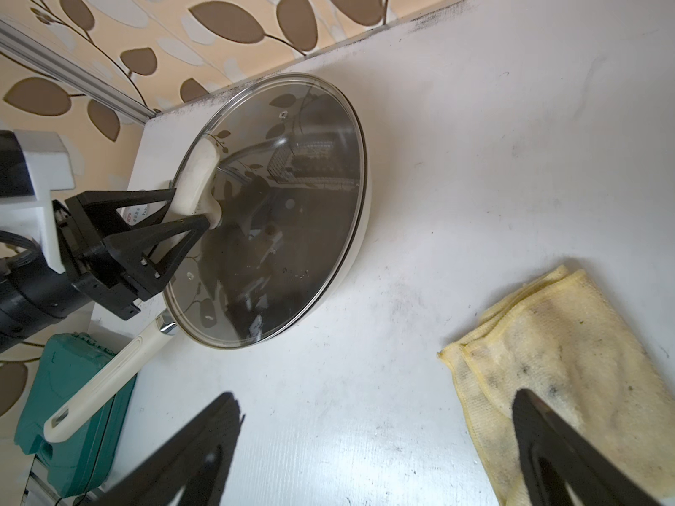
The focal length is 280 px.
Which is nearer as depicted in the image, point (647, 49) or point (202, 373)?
point (647, 49)

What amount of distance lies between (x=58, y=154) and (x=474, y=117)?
37.3cm

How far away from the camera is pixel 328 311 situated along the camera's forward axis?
14.02 inches

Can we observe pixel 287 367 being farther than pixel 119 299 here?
Yes

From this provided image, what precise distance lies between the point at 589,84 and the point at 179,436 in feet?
1.283

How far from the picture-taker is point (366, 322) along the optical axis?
32.6 cm

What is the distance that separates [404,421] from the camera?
0.928 ft

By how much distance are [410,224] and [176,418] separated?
44.3 centimetres

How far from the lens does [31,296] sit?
0.853ft

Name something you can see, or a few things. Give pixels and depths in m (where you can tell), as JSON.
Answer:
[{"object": "cloth", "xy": [585, 377], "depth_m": 0.202}, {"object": "frying pan", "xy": [364, 205]}]

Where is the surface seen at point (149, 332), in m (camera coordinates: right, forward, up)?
(-0.228, 0.376, -0.091)

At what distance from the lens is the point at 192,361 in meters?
0.468

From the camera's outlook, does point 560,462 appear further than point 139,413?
No

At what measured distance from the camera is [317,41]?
1.539ft

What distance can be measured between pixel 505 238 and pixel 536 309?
71mm

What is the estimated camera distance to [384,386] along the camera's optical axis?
0.986 feet

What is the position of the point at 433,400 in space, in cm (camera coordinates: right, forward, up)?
(9.5, 27.1, -13.4)

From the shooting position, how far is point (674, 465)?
0.573ft
